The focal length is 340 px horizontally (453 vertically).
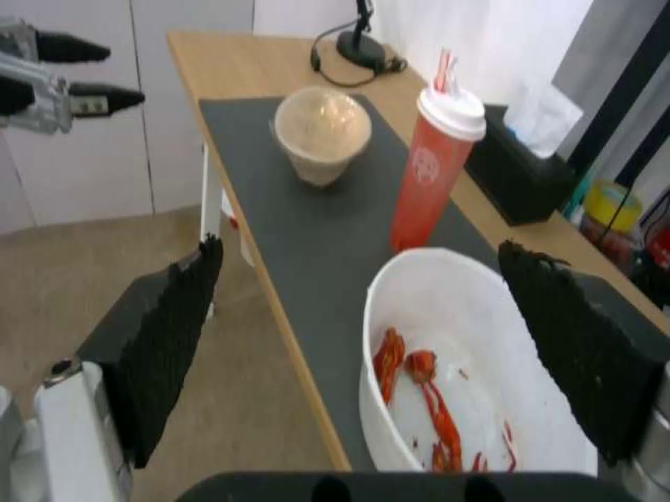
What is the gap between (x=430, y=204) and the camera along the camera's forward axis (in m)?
0.46

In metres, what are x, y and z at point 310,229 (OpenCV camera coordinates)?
(-0.038, -0.024, 0.511)

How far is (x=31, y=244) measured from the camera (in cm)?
123.3

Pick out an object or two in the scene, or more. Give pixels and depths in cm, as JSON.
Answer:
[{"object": "bowl", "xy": [474, 362], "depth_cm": 43.1}]

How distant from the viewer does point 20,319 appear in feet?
3.53

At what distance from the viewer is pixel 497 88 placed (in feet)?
2.76

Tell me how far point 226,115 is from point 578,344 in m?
0.62

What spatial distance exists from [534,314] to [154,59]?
134.9cm

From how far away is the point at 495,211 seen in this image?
683mm

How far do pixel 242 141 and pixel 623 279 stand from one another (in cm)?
76.4

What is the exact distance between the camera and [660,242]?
2.11 m

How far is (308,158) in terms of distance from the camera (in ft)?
1.60

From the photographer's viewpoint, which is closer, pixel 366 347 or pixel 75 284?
pixel 366 347

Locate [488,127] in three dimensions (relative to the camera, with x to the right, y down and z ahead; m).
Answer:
(0.309, -0.186, 0.679)

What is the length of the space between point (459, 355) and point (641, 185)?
1572mm

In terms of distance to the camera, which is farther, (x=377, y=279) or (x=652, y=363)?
(x=377, y=279)

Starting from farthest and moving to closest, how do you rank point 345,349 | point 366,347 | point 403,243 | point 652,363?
point 403,243
point 345,349
point 366,347
point 652,363

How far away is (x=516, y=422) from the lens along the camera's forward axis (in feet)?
1.28
